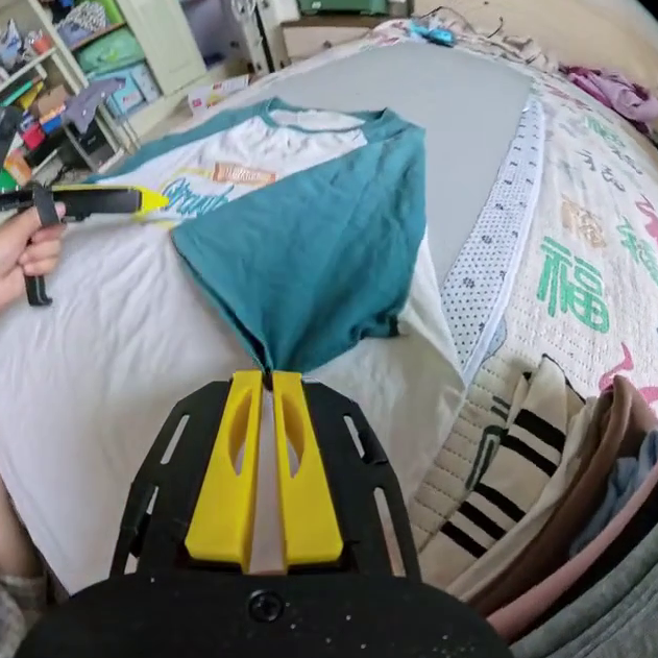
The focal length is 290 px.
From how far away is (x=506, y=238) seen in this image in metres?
0.326

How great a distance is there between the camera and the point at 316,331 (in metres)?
0.256

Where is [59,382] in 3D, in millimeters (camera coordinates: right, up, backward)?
(-314, -51, -245)

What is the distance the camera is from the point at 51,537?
0.537ft

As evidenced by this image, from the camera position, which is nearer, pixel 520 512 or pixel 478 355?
pixel 520 512

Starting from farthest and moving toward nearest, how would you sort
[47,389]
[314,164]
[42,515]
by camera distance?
[314,164] > [47,389] > [42,515]

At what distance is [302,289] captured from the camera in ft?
0.907

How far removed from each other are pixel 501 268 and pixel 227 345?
0.302 meters

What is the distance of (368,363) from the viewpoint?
0.252 meters

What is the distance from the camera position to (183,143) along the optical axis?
0.481m

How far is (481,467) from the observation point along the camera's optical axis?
0.221 metres

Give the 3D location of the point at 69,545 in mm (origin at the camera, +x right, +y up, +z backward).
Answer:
(-258, -214, -162)

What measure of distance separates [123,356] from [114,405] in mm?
54

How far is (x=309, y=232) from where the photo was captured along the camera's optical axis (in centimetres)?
31.2

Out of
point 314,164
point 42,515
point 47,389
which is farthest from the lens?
point 314,164

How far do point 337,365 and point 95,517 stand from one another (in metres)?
0.277

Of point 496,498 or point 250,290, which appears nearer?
point 496,498

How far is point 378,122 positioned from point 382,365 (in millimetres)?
433

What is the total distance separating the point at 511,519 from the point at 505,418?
0.091 meters

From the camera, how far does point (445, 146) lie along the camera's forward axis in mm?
425

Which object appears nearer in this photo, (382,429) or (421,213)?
(382,429)

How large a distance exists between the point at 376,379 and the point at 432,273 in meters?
0.126

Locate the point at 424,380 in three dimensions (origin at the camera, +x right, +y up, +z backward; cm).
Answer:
(8.3, -4.1, -24.5)
